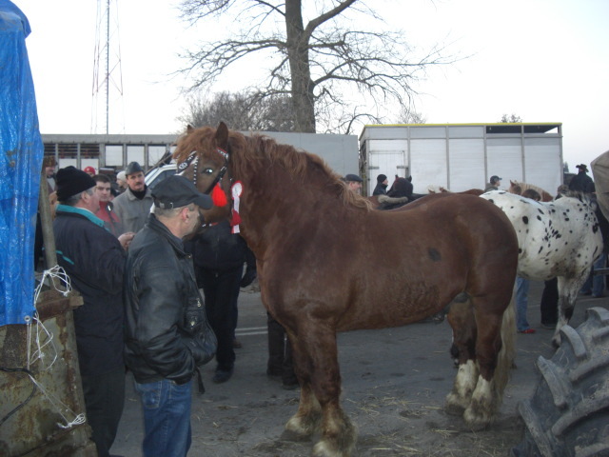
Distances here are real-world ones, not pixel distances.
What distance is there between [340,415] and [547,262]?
12.3ft

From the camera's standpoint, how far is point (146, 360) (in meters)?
2.38

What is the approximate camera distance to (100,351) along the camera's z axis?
2861 mm

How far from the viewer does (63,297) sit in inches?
93.7

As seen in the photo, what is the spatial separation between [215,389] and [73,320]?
259 cm

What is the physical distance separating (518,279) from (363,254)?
425 cm

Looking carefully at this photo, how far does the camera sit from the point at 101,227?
3053mm

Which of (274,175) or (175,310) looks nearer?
(175,310)

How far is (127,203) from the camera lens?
604cm

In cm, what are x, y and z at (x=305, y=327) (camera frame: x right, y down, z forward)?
(1, 64, 344)

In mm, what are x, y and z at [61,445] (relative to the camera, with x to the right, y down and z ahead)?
(-1074, 956, 2324)

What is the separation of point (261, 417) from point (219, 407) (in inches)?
17.7

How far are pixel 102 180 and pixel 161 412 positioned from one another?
368 cm

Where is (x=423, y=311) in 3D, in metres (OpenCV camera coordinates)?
(0.85, 0.59, 3.76)

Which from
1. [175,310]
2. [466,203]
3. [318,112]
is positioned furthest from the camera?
[318,112]

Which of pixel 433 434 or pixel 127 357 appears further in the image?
pixel 433 434

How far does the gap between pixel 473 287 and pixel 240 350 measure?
325cm

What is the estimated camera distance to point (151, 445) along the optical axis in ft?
8.27

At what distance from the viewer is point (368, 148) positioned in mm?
15789

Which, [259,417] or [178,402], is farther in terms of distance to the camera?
[259,417]

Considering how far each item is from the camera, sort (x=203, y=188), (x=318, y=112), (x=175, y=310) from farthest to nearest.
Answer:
(x=318, y=112) > (x=203, y=188) > (x=175, y=310)

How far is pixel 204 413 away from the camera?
4434mm

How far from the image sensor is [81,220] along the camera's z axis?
297cm
